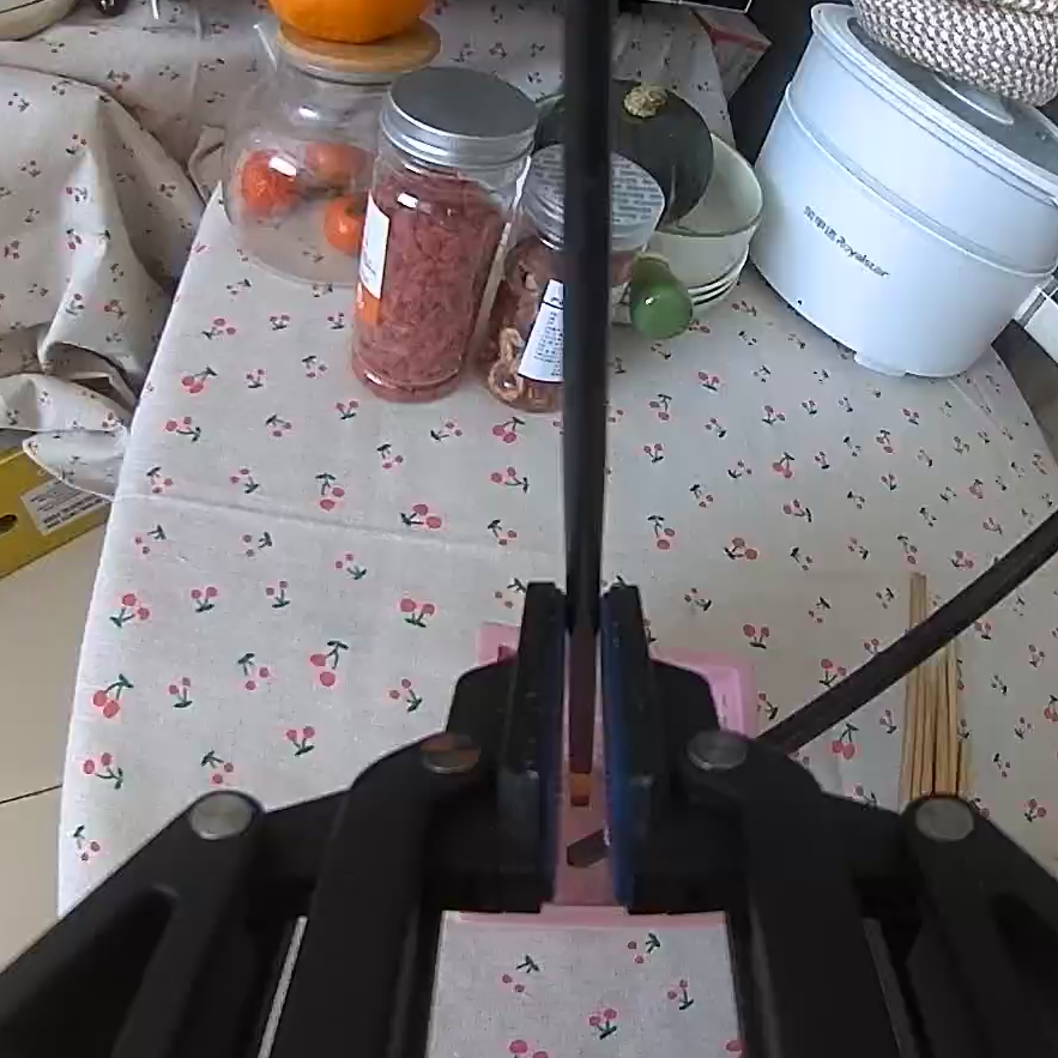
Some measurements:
distance from camera to the spice jars (inches) = 10.7
grip width for one of the spice jars (inches) = 2.2
viewer distance to the cherry-print tablecloth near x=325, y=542 (inches) = 11.2
